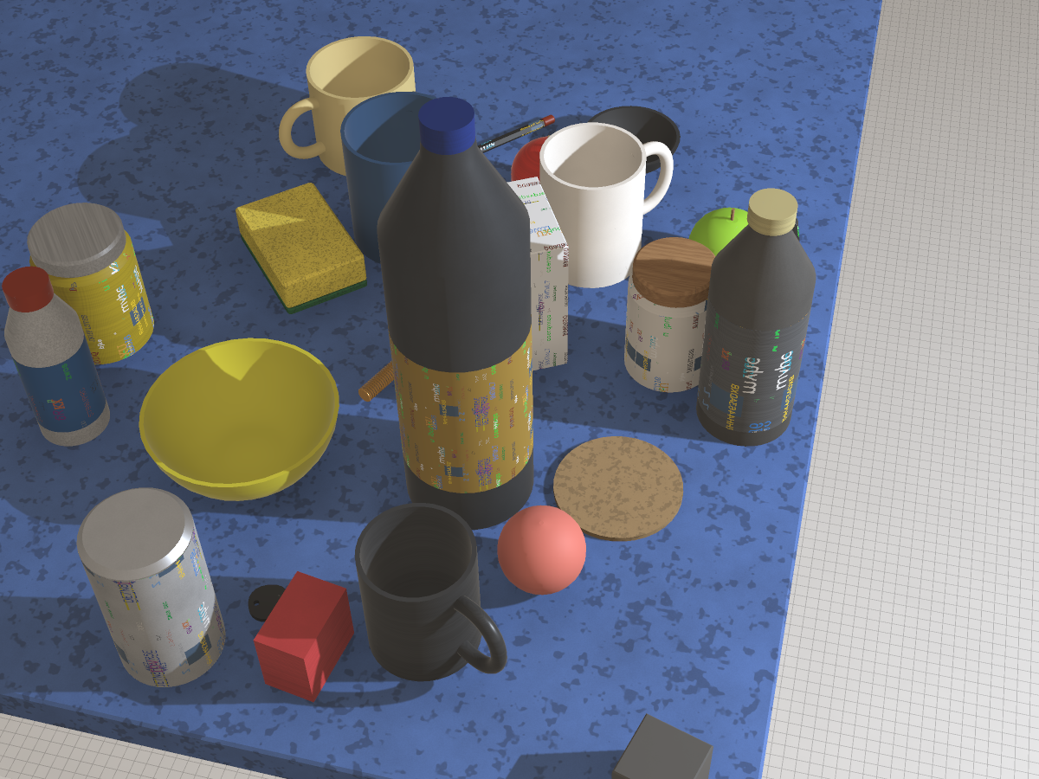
> From the camera, how far is the bottle seen at (460,323)? (Unit: centimeters) Answer in a sentence.
It's 84.7 centimetres away.
> Estimate depth: point (479,568). (Unit: centimeters) Tell me briefly.
97.2 centimetres, roughly.
> Give me the depth of the ball seen at (541,550). (Unit: centimeters) Answer in a sentence.
It's roughly 91.7 centimetres from the lens.
> how much farther is point (30,190) compared to the block seen at (305,636)
(Unit: centimeters) Answer in a sentence.
The gap is 35.7 centimetres.
